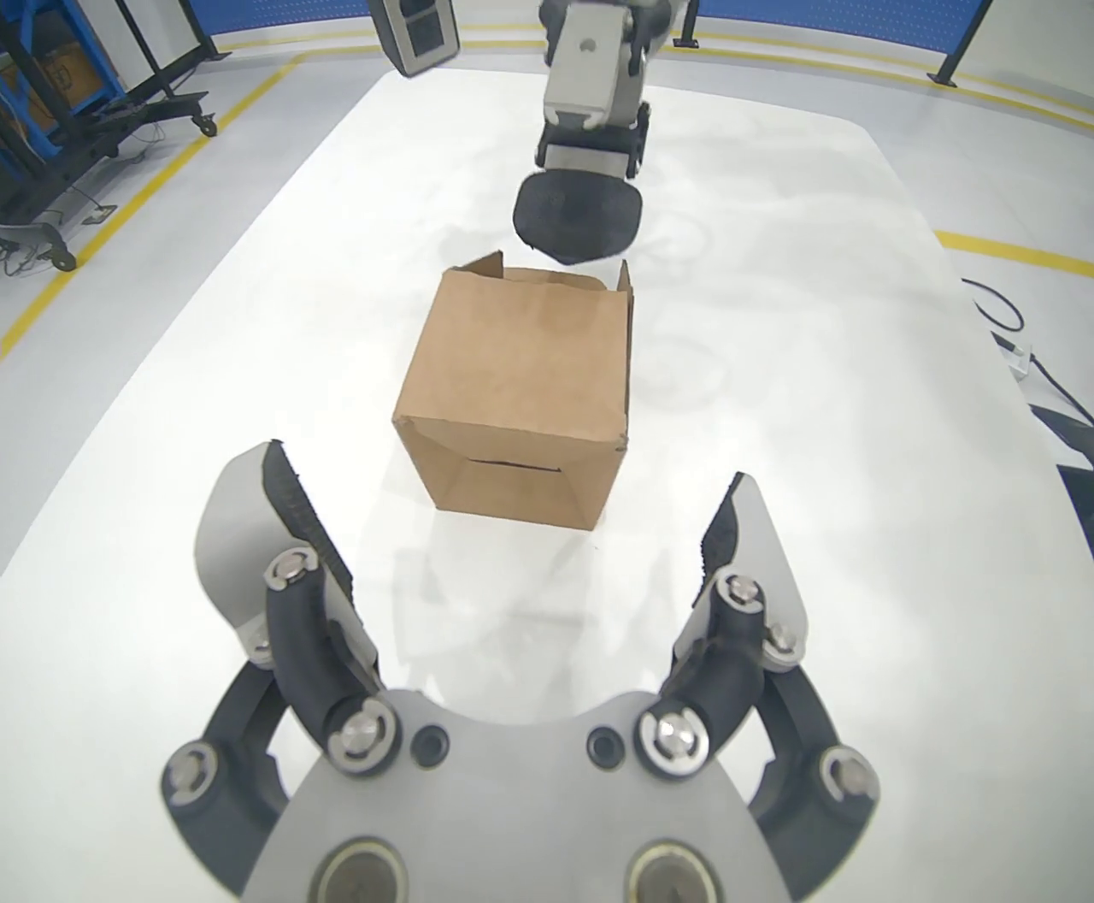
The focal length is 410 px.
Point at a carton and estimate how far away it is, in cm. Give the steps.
Position in the image: (510, 412)
Edge pixels: (405, 378), (628, 398)
Apparent size = √((628 − 405)² + (398 − 378)²) = 224 px
True size ≈ 8.0 cm
Depth = focal length × true size ÷ apparent size = 410 × 8.0 ÷ 224 = 14.6 cm
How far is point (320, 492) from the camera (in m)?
0.213
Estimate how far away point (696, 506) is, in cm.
21.2
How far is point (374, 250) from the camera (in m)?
0.315
